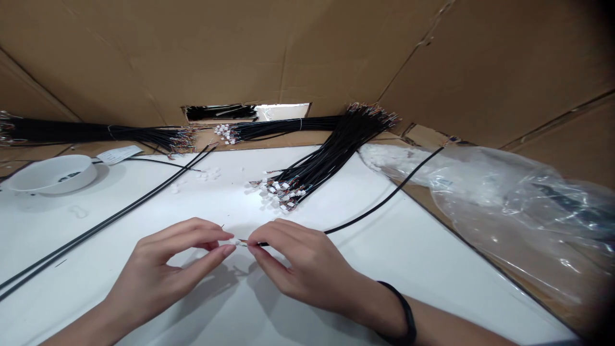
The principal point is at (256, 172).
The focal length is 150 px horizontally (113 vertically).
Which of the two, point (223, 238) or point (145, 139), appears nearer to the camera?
point (223, 238)

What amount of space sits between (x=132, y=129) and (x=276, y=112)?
50.1 centimetres

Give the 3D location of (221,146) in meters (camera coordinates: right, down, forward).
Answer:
(-0.096, -0.096, 0.422)

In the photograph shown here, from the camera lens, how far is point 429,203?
0.919 feet

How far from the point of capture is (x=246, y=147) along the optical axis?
422 millimetres

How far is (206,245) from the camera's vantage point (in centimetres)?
18.0

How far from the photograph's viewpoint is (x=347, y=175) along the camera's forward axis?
1.124ft

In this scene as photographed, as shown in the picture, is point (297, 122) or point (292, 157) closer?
point (292, 157)

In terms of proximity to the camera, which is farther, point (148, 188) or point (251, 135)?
point (251, 135)

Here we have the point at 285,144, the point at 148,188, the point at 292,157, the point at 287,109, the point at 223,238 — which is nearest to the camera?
the point at 223,238

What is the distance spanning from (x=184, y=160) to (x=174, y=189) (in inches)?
4.35

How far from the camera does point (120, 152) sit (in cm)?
38.4

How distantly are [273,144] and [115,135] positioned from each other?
437 millimetres

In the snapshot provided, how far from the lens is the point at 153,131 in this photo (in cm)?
41.2

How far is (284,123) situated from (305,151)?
135mm

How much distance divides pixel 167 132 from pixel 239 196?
1.051 feet

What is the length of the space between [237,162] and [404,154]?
42.2 centimetres

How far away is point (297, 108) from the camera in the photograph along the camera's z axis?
0.654 meters

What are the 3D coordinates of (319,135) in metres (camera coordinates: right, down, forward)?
(0.196, -0.151, 0.470)

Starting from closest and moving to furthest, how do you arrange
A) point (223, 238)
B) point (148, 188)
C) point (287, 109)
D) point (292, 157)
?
point (223, 238) → point (148, 188) → point (292, 157) → point (287, 109)

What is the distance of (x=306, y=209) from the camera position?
0.271 metres

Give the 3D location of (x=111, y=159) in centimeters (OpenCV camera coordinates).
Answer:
(-35.4, -4.2, 37.1)

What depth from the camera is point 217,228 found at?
0.562 feet
